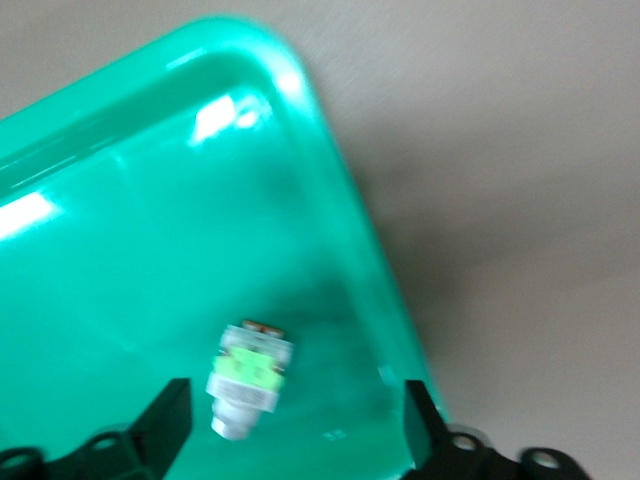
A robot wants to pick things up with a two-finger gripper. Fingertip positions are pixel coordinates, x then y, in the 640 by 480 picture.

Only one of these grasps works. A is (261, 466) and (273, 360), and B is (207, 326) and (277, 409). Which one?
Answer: B

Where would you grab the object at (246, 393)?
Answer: [[203, 360], [293, 387]]

